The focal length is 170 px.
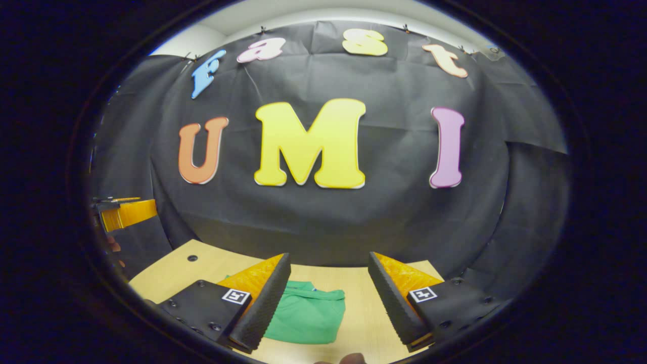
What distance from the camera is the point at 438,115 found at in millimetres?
410

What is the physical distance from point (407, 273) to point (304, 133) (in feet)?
1.559

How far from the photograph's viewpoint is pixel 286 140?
18.88 inches

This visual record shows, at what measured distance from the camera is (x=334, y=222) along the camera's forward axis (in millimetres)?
505

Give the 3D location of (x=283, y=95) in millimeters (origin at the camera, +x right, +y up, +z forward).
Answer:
(-138, 348, 460)

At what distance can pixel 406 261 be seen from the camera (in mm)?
541

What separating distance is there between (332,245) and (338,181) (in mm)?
256

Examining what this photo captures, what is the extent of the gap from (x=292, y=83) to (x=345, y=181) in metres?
0.424

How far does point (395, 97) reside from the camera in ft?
1.402

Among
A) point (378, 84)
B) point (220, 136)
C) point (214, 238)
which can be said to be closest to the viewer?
point (378, 84)

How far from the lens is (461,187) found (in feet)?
1.447

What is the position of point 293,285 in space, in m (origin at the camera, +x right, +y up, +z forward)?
(-0.100, -0.368, 0.433)

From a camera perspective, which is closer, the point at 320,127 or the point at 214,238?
the point at 320,127

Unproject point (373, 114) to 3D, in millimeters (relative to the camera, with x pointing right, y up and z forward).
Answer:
(152, 255, 444)

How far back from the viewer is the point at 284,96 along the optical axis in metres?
0.460

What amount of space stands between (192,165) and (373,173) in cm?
70.5

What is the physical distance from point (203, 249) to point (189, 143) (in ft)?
1.817

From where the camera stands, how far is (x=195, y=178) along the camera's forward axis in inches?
20.35

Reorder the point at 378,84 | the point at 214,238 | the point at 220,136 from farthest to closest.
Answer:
1. the point at 214,238
2. the point at 220,136
3. the point at 378,84

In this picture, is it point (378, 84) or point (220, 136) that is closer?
point (378, 84)

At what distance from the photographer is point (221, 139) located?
491 millimetres

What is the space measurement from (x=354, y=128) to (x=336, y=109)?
0.285 ft
